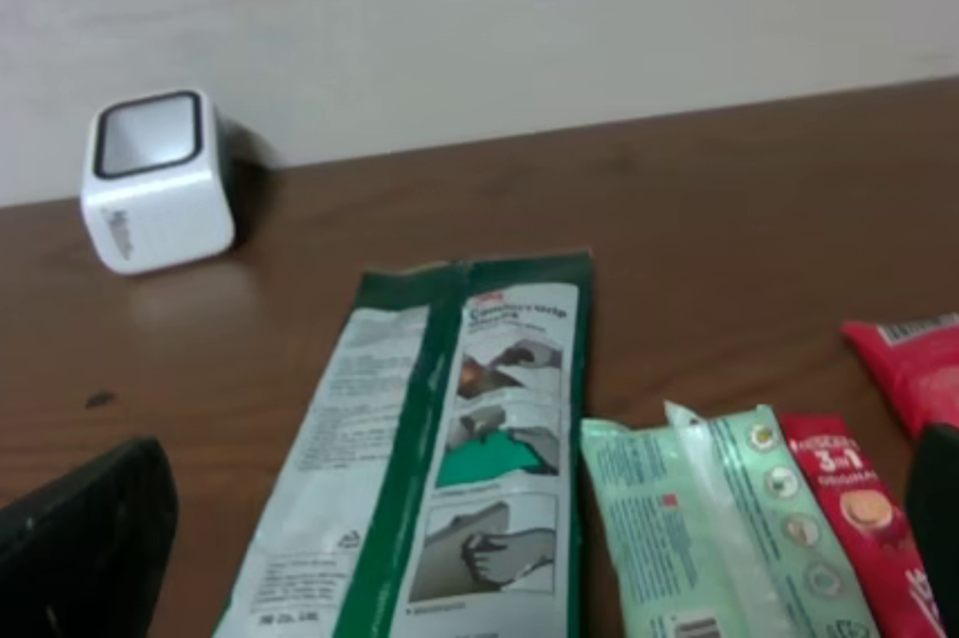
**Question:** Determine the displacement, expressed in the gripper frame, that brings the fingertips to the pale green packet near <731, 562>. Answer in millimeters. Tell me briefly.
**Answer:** That's 67 mm to the right, 130 mm down and 103 mm forward.

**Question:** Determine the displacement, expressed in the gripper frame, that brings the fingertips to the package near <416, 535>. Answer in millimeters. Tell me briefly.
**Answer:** That's 42 mm to the left, 143 mm down and 126 mm forward.

